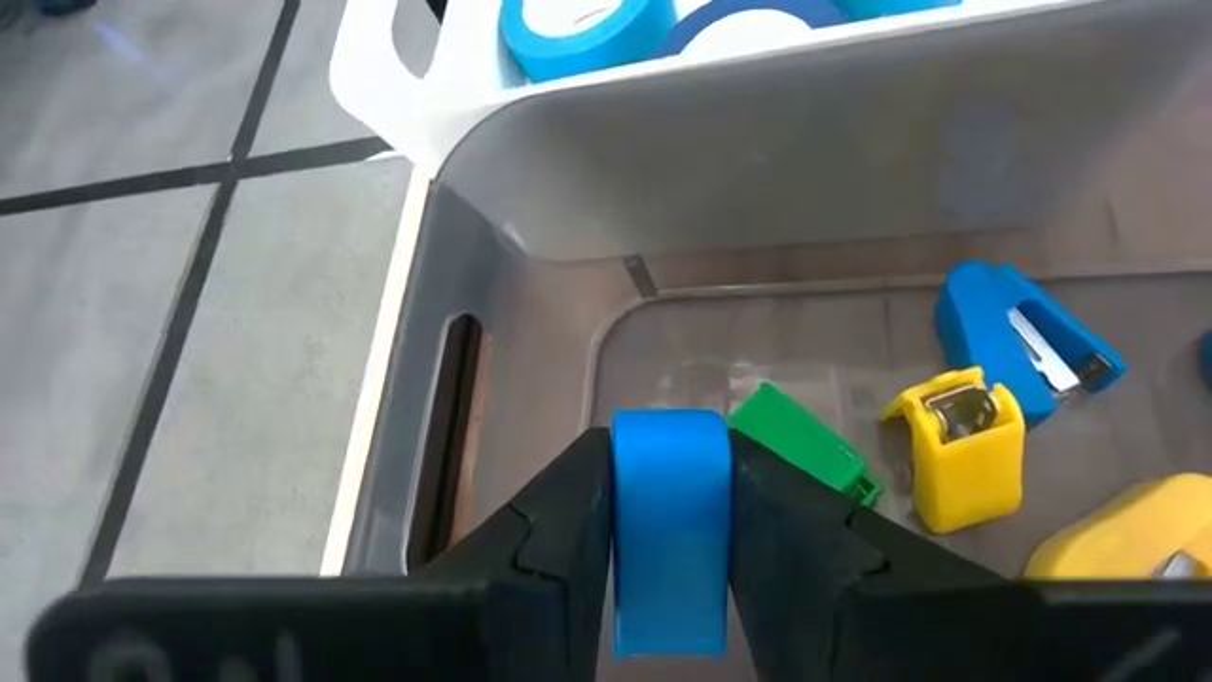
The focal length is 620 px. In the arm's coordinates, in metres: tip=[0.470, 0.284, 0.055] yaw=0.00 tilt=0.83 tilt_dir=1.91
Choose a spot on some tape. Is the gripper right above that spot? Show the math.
Tape: pixel (671, 442)
Going straight down, the gripper lands at: (666, 453)
Offset right in the image ≈ 0.006 m
Offset up in the image ≈ -0.004 m
Image right, in the arm's axes = (cos(yaw), sin(yaw)) = (cos(0.00), sin(0.00)) = (1.000, 0.000)
Image up, in the arm's axes = (-sin(yaw), cos(yaw)) = (0.000, 1.000)
Move = offset right × image right + offset up × image up = 0.006 × (1.000, 0.000) + (-0.004) × (0.000, 1.000) = (0.006, -0.004) m
Target = tip + move = (0.470, 0.284) + (0.006, -0.004) = (0.476, 0.280) m
Distance to move = √(0.006² + (-0.004)²) = 0.007 m
Lined up (within 0.02 m)? 0.007 < 0.02, so yes
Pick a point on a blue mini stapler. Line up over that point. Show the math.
Blue mini stapler: pixel (1008, 330)
Going straight down, the gripper lands at: (666, 453)
Offset right in the image ≈ 0.070 m
Offset up in the image ≈ 0.033 m
Image right, in the arm's axes = (cos(yaw), sin(yaw)) = (cos(0.00), sin(0.00)) = (1.000, 0.000)
Image up, in the arm's axes = (-sin(yaw), cos(yaw)) = (0.000, 1.000)
Move = offset right × image right + offset up × image up = 0.070 × (1.000, 0.000) + 0.033 × (0.000, 1.000) = (0.070, 0.033) m
Target = tip + move = (0.470, 0.284) + (0.070, 0.033) = (0.540, 0.317) m
Distance to move = √(0.070² + 0.033²) = 0.077 m
Lined up before the move (within 0.02 m)? 0.077 ≥ 0.02, so no
